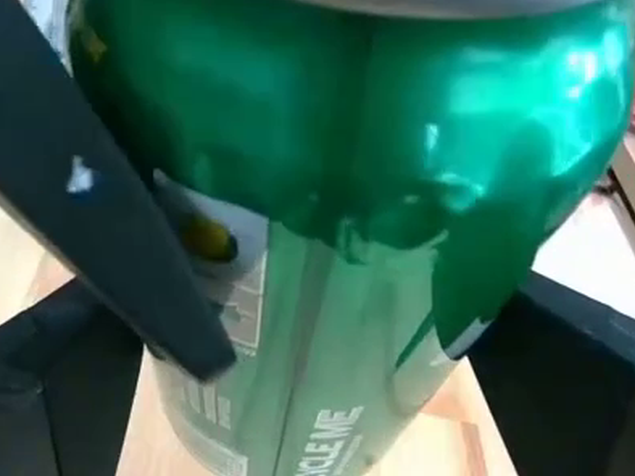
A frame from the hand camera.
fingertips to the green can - 67 millimeters
